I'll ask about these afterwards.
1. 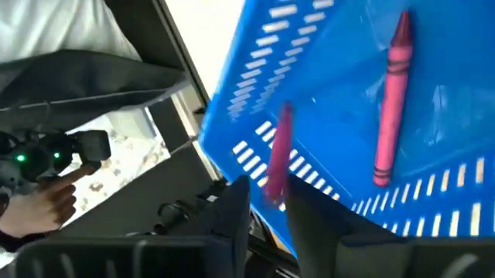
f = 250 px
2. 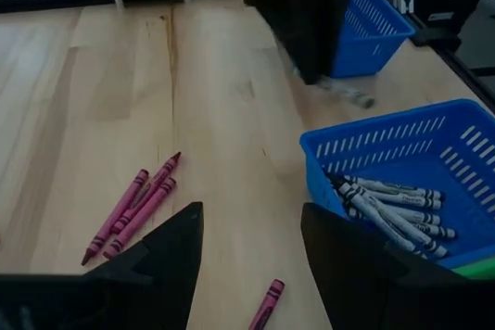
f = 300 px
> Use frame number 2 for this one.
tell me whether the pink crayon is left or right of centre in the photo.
left
